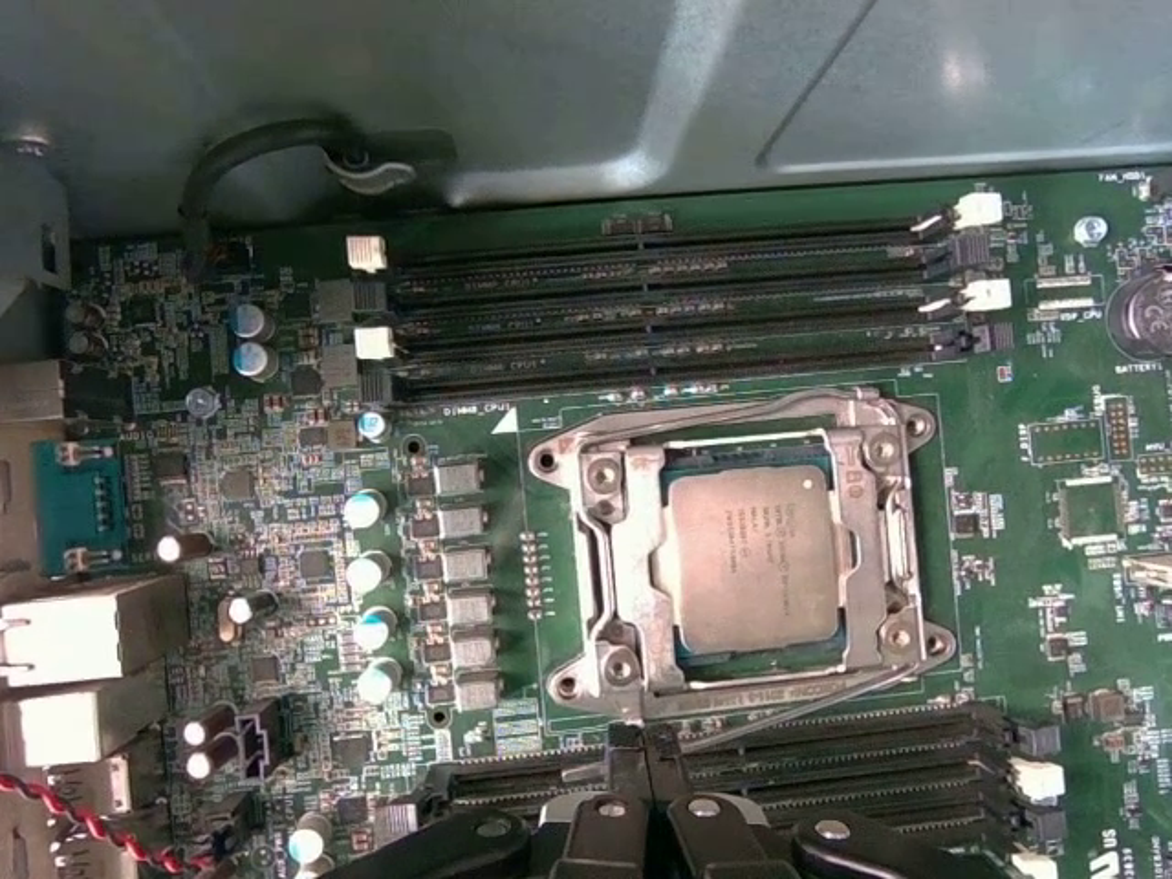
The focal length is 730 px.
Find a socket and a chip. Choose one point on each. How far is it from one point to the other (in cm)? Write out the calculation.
Socket: at (733, 683), depth ≈ 17.6 cm
Chip: at (749, 555), depth ≈ 17.3 cm
Gap in the image plane ≈ 3.2 cm
Depth gap = 17.6 − 17.3 = 0.3 cm
Straight-line distance = √(gap in the image plane² + depth gap²) = √(3.2² + 0.3²) = 3.2 cm
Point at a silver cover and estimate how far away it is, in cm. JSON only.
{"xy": [632, 552], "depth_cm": 17.3}
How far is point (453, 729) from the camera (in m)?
0.177
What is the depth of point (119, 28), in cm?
10.4
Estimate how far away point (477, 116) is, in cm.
14.4
